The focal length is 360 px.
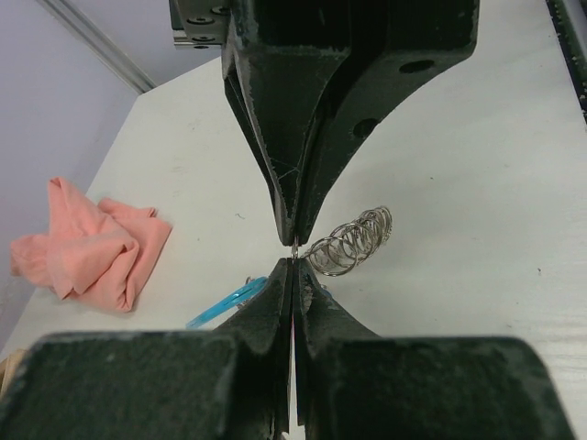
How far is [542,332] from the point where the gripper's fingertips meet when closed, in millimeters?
156

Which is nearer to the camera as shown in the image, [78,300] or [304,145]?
[304,145]

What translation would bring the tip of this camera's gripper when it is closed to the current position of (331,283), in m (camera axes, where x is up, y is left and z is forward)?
(-0.032, -0.028, 0.137)

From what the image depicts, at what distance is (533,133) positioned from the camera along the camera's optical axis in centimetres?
26.5

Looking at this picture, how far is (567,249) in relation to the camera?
0.707ft

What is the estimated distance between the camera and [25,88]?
23.50 inches

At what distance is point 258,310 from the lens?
9.1 centimetres

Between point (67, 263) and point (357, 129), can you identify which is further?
point (67, 263)

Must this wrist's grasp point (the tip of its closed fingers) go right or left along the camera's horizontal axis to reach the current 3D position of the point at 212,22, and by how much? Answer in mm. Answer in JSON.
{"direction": "left", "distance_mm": 18}

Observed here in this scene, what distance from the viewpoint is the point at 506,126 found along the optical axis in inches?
10.98

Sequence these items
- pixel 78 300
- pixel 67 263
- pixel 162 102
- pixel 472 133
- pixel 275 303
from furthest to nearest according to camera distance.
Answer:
pixel 162 102 > pixel 78 300 > pixel 67 263 > pixel 472 133 > pixel 275 303

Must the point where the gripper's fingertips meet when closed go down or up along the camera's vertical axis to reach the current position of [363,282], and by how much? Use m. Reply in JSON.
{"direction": "down", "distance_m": 0.029}

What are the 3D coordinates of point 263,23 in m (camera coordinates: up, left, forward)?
(0.034, 0.006, 0.062)

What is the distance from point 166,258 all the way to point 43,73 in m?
0.475

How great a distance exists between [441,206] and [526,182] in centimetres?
5.8

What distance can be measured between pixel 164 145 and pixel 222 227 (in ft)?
0.831

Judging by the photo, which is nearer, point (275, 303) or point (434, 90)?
point (275, 303)

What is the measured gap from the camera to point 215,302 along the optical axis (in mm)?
340

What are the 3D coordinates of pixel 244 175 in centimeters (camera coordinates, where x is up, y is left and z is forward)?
(5.1, 6.4, 41.9)

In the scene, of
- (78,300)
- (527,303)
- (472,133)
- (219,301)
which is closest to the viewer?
(527,303)

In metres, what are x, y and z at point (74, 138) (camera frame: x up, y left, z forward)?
(0.149, 0.415, 0.656)

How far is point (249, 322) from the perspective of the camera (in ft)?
0.273

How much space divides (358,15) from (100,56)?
32.40 inches

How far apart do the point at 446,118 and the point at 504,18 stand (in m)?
0.127

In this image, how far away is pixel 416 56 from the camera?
2.81 inches

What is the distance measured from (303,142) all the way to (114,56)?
79.8cm

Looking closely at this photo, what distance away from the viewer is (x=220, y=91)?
0.566 metres
